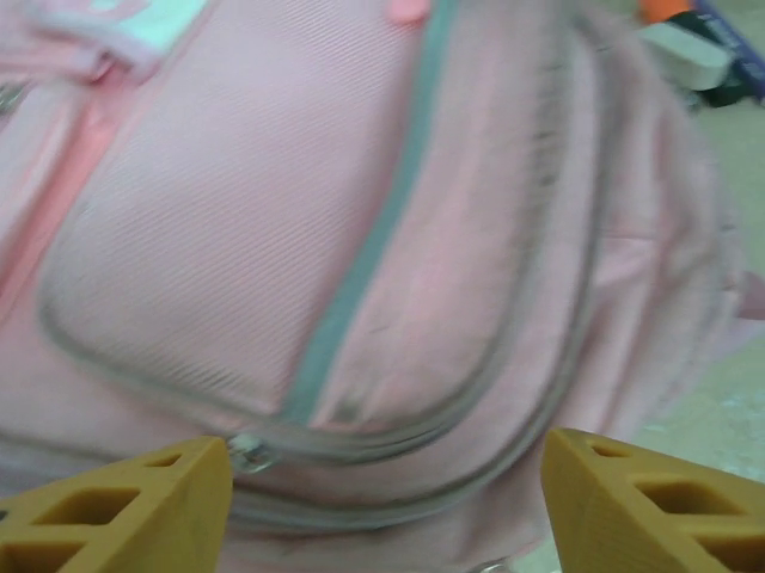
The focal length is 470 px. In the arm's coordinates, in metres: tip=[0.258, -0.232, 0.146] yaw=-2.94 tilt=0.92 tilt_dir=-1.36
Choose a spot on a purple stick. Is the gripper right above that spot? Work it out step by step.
Purple stick: pixel (744, 66)
Spot straight below the gripper: (390, 481)
Offset right in the picture ≈ 0.230 m
Offset up in the picture ≈ 0.250 m
Picture right, in the arm's axes = (cos(yaw), sin(yaw)) = (cos(-2.94), sin(-2.94)) = (-0.980, -0.200)
Picture up, in the arm's axes = (-sin(yaw), cos(yaw)) = (0.200, -0.980)
Move = offset right × picture right + offset up × picture up = 0.230 × (-0.980, -0.200) + 0.250 × (0.200, -0.980) = (-0.175, -0.291) m
Goal = tip + move = (0.258, -0.232) + (-0.175, -0.291) = (0.083, -0.523) m
Length of the move = √((-0.175)² + (-0.291)²) = 0.340 m
Lined up (within 0.02 m)? 0.340 ≥ 0.02, so no
